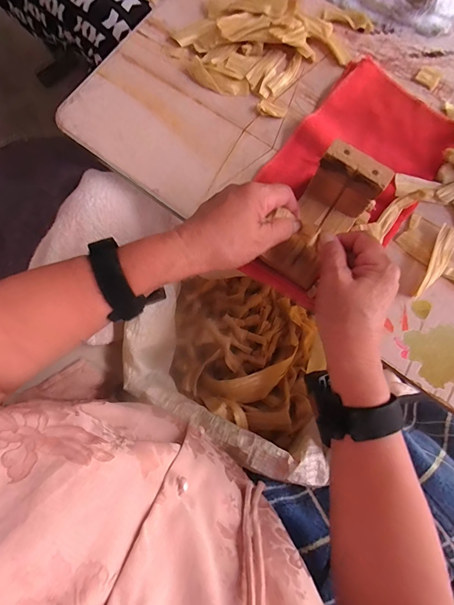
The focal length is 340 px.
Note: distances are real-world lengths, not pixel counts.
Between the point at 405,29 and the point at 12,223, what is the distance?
26.35 inches

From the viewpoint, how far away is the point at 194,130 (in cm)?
39.1

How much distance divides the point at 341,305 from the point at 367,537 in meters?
0.17

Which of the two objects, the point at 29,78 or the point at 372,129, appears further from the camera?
the point at 29,78

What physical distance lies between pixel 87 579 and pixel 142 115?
1.370 ft

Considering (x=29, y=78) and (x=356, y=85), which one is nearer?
(x=356, y=85)

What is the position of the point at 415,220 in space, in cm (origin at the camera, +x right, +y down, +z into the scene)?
(20.2, -8.7, 36.6)

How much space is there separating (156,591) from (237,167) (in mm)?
365

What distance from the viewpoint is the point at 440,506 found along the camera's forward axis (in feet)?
1.15

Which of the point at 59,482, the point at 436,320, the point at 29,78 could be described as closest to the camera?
the point at 59,482

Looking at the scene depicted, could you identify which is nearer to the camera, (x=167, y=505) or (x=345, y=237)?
(x=167, y=505)

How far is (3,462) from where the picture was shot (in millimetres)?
176

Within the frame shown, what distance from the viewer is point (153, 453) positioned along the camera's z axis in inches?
9.26

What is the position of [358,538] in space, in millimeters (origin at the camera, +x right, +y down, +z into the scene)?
(97, 174, 252)

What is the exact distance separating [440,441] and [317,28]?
52.9 cm

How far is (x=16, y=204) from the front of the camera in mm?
642

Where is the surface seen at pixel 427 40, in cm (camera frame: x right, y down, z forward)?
(24.2, -31.5, 41.2)

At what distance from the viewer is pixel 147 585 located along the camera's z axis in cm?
16.8

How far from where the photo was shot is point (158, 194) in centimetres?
37.9

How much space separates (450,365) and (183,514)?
292 millimetres

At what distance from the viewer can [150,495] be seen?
8.28 inches

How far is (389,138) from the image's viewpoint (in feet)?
1.25

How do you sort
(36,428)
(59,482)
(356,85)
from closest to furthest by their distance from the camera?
(59,482)
(36,428)
(356,85)
